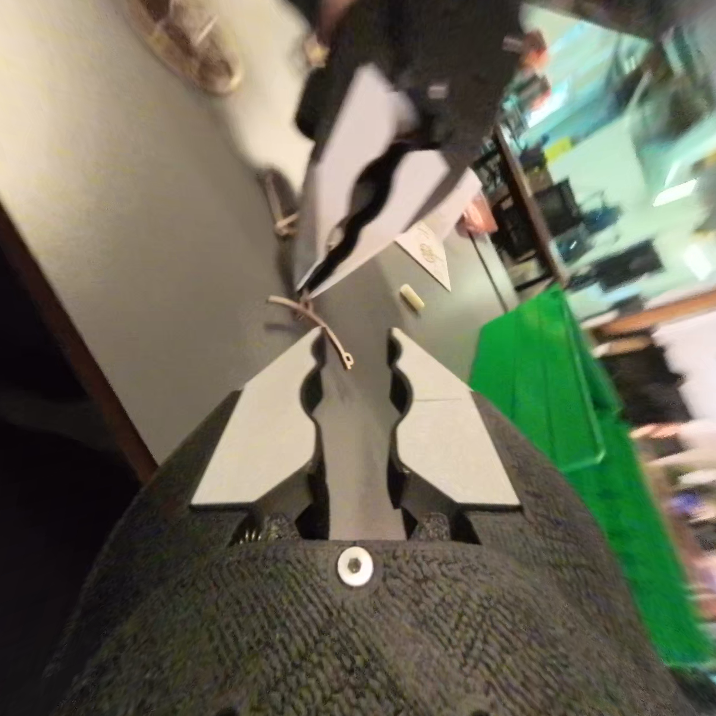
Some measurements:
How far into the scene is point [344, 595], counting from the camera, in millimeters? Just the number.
47
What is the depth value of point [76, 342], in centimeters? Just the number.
10.2
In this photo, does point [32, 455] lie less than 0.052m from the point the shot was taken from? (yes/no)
No
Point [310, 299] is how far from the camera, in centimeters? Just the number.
18.1
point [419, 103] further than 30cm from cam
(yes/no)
No
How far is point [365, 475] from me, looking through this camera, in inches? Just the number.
6.8
